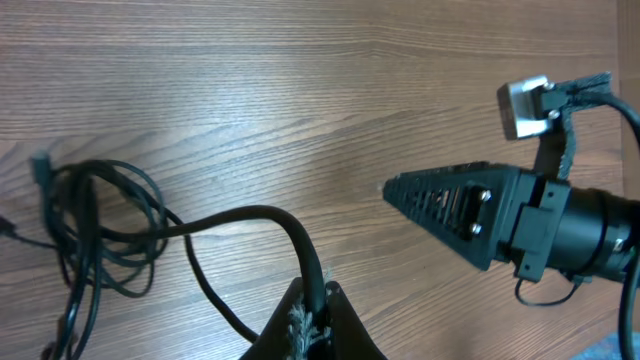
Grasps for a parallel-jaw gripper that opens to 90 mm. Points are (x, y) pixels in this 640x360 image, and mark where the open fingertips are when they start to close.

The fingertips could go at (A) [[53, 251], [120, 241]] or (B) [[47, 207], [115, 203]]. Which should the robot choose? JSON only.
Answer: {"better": "A", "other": "slips"}

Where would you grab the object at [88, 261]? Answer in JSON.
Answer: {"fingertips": [[59, 258], [115, 249]]}

